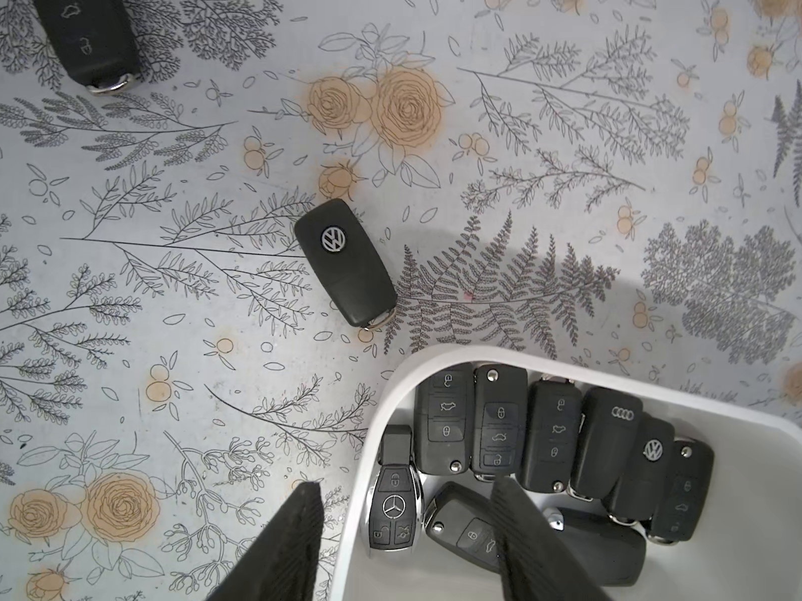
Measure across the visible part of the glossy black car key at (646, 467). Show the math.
Real size ≈ 6.7 cm
Edges: (620, 522), (668, 422)
Apparent size = sqrt((668 - 620)^2 + (522 - 422)^2) = 111 px
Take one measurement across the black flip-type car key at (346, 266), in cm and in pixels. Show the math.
Real size ≈ 3.3 cm
Edges: (320, 281), (375, 250)
Apparent size = sqrt((375 - 320)^2 + (281 - 250)^2) = 63 px
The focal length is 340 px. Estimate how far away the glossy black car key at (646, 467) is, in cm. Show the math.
Distance from the camera = focal length * real size / apparent size = 340 * 6.7 / 111 = 20.5 cm
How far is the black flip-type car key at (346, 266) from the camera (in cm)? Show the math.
Distance from the camera = focal length * real size / apparent size = 340 * 3.3 / 63 = 17.8 cm
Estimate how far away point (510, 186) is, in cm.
20.7
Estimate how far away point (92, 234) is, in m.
0.178
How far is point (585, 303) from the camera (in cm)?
22.0
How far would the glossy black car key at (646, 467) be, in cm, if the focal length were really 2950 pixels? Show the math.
Distance from the camera = focal length * real size / apparent size = 2950 * 6.7 / 111 = 178.1 cm
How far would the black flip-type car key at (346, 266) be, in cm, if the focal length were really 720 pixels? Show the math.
Distance from the camera = focal length * real size / apparent size = 720 * 3.3 / 63 = 37.7 cm
